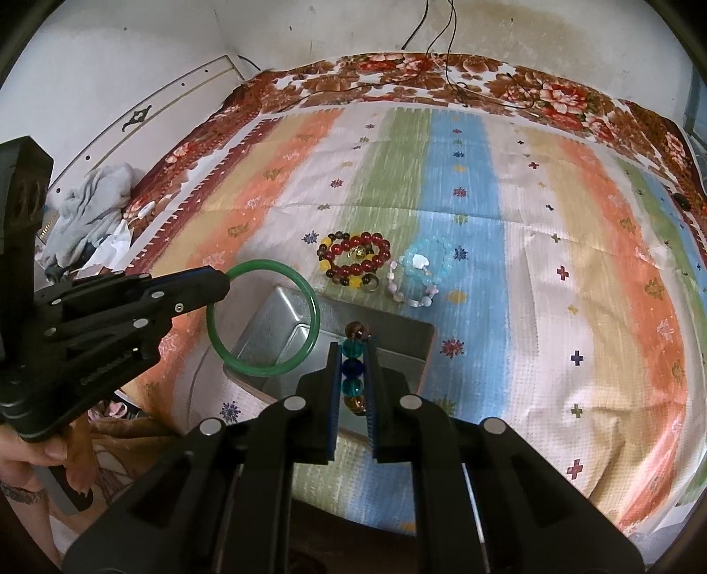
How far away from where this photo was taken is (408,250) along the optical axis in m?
0.32

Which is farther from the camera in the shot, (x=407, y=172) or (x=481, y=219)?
(x=407, y=172)

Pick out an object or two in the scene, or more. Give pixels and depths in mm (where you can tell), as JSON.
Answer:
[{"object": "multicoloured bead bracelet", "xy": [353, 349]}, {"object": "striped cloth", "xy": [552, 264], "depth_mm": 271}]

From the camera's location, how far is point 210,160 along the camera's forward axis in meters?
0.58

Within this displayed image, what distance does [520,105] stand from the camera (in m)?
0.55

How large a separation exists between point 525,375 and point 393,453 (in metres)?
0.21

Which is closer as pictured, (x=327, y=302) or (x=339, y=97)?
(x=327, y=302)

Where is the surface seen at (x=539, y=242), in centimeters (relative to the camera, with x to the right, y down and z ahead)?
(24.3, -5.7, 29.1)

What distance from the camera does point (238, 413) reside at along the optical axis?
22.9cm

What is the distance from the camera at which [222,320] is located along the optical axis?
0.967 ft

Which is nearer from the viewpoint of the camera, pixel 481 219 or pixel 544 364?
pixel 544 364

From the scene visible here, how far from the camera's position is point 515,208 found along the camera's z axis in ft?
1.07

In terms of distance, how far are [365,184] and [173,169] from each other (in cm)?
59.4

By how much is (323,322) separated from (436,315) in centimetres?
11.3

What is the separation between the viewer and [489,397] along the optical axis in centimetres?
20.4

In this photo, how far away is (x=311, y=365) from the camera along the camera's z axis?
0.24 metres

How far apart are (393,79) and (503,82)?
36.8 centimetres

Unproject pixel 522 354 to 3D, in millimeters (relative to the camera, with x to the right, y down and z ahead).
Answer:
(162, 66, 219)
